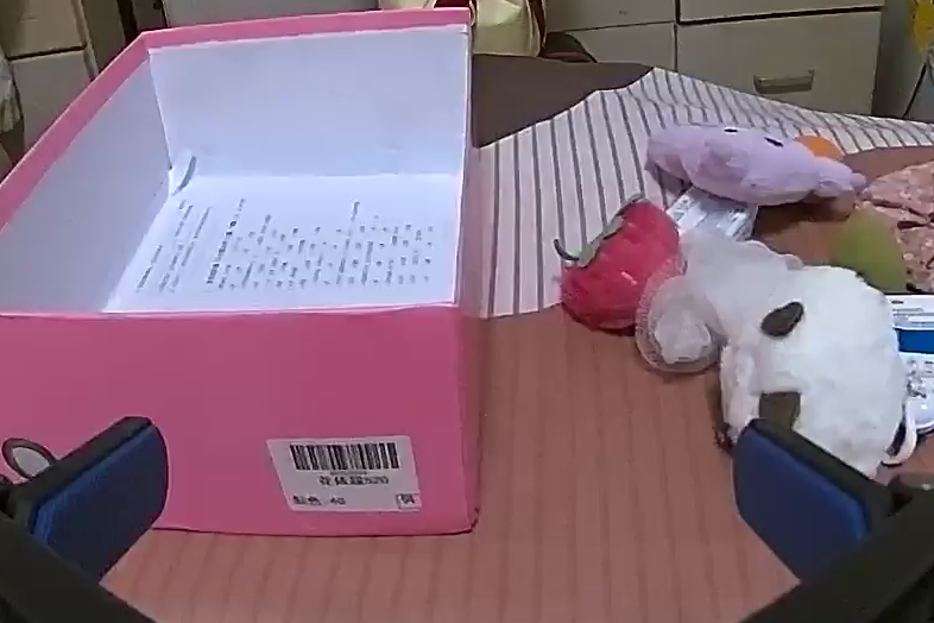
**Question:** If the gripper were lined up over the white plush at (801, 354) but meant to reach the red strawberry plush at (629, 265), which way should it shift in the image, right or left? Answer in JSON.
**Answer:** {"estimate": "left"}

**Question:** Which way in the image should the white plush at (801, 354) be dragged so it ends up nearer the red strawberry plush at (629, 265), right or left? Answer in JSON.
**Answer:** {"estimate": "left"}

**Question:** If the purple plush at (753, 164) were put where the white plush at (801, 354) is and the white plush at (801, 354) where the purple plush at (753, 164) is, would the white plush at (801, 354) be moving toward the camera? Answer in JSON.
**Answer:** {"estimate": "no"}

